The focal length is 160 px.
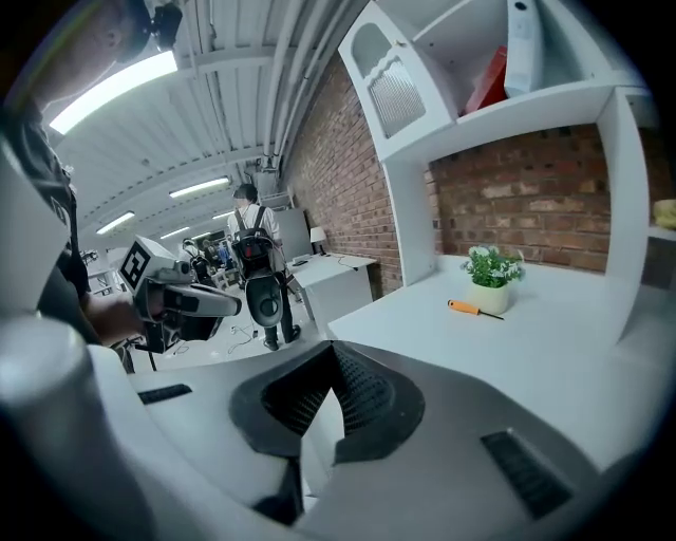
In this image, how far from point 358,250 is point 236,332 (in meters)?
2.111

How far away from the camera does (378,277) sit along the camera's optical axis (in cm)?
132.2

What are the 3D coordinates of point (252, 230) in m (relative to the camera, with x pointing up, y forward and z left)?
(0.279, 1.182, 0.645)

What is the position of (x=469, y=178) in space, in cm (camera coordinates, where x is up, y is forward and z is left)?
(36.1, 49.0, -55.7)

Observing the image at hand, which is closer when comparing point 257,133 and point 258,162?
point 257,133

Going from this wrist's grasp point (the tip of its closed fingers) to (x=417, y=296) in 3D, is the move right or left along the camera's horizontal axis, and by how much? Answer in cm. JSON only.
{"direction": "right", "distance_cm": 31.7}

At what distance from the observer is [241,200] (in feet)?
4.160

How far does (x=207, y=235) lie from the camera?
12.192ft

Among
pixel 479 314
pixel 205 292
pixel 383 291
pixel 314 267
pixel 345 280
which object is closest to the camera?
pixel 205 292

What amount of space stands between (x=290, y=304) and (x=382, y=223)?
2081 millimetres

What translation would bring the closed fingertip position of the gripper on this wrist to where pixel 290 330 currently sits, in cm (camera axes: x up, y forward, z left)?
(-65.0, 153.6, 46.0)

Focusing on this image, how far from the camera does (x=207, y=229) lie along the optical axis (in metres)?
3.694

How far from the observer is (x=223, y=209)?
12.291ft

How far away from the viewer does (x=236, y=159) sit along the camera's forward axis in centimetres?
226.8

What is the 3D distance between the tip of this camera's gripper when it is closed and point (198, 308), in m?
0.171

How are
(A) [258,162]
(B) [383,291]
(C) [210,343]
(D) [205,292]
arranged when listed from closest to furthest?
(D) [205,292] < (B) [383,291] < (C) [210,343] < (A) [258,162]

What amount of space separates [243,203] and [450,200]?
5.009ft

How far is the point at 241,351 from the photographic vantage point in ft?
5.336

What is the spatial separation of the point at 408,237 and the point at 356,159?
842 millimetres

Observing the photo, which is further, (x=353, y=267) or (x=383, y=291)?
(x=383, y=291)

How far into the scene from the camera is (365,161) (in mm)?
996

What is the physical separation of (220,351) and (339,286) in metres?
1.871

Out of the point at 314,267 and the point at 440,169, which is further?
the point at 314,267

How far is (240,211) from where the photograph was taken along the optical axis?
124.1 cm

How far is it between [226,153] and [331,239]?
2504 mm

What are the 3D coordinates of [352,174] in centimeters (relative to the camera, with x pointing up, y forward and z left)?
(73.6, 118.6, -14.9)

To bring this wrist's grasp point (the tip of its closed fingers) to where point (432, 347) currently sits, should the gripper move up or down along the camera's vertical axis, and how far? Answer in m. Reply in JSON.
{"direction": "down", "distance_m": 0.137}
